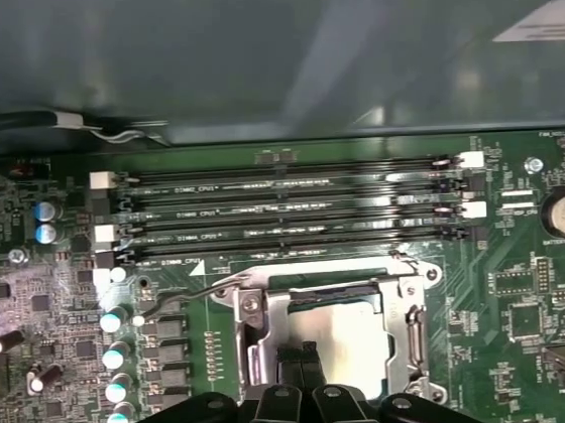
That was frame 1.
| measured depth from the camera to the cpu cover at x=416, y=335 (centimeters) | 17.6 |
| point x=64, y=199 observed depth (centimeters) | 16.4 |
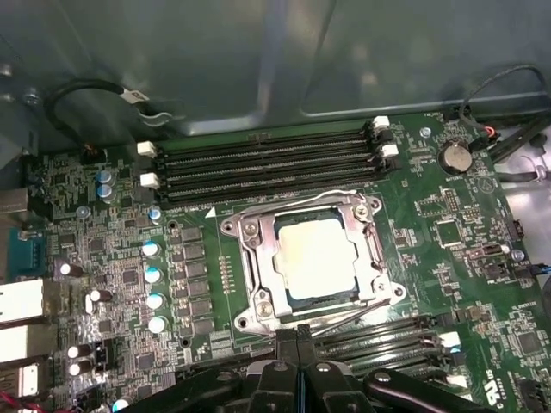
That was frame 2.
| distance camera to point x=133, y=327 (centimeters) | 18.3 |
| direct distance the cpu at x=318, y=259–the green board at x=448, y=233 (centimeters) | 9.1 |
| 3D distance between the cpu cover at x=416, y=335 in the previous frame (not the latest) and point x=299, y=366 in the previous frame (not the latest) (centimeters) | 6.2 |
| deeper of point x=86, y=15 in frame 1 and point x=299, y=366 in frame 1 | point x=299, y=366 in frame 1 |
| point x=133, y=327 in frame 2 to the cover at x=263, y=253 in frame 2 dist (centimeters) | 8.1 |
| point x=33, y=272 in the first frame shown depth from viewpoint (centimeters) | 16.3 |
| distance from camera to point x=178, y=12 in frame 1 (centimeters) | 6.6 |
